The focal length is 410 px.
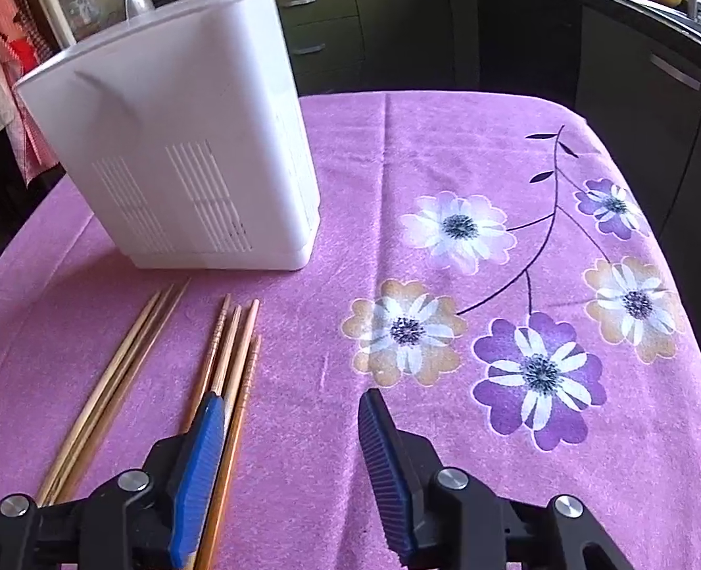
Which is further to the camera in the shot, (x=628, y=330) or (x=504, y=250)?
(x=504, y=250)

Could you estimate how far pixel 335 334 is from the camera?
209 mm

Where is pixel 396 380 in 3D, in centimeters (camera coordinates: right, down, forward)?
(2.2, 4.5, 18.8)

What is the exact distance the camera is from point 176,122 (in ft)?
0.530

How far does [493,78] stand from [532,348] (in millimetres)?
1432

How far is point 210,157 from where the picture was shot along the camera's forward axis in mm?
177

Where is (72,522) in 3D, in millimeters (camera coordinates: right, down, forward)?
(-55, 49, 57)

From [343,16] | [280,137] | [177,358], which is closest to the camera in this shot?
[280,137]

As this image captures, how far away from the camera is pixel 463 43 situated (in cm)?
142.5

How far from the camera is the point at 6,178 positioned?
1456mm

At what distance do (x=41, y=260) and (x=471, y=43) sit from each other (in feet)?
5.303

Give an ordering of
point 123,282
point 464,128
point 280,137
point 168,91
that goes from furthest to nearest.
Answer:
point 464,128 → point 123,282 → point 280,137 → point 168,91

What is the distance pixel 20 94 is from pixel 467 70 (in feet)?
5.588

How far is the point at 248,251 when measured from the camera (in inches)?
9.06

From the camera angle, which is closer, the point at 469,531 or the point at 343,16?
the point at 469,531

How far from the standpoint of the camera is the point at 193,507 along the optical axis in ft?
0.240

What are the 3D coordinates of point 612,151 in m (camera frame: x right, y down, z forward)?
(0.631, -0.314, 0.774)

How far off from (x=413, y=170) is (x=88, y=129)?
8.73 inches

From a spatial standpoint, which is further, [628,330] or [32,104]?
[628,330]

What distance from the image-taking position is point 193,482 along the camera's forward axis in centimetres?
7.7

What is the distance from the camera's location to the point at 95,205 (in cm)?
21.2

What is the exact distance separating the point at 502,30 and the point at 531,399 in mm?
1347

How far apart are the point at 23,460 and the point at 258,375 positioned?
6.35 inches
